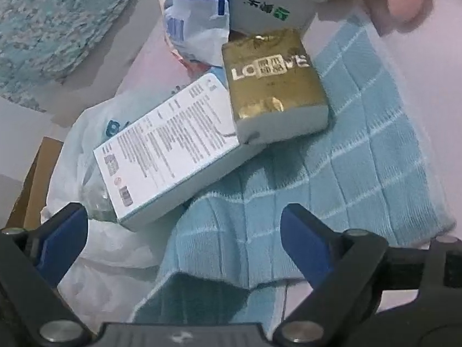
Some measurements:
In the camera's image, would moving the blue-white tissue pack @ column 198, row 11 straight to the left head it toward the gold pack @ column 275, row 82?

no

In the camera's view, should the gripper head right or left to get from the gold pack @ column 275, row 82 to the blue-white tissue pack @ column 198, row 11?

left

Suppose the teal checked towel @ column 340, row 131 moved straight down the image without any sideways drift. Would it end up in the right half of the frame?

yes

If the frame stays fixed, which way must the picture move to put the teal checked towel @ column 340, row 131 in the centre, left or right?

left

